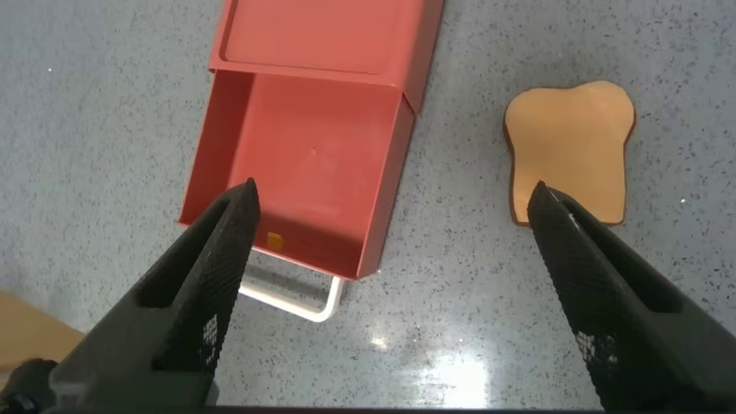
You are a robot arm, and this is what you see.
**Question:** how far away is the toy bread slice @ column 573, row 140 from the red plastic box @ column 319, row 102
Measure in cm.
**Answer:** 24.5 cm

